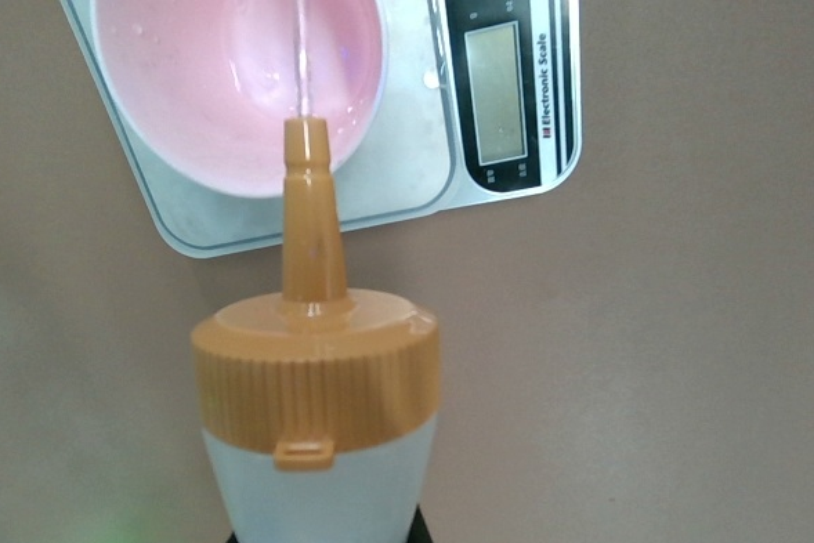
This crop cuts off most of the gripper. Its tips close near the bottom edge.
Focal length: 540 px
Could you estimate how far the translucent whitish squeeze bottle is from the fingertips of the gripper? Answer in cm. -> 10
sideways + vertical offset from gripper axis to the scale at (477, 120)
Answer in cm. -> right 6 and up 14
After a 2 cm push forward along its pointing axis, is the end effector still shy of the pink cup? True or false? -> true
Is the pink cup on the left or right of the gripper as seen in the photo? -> left
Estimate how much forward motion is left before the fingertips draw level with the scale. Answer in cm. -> 8
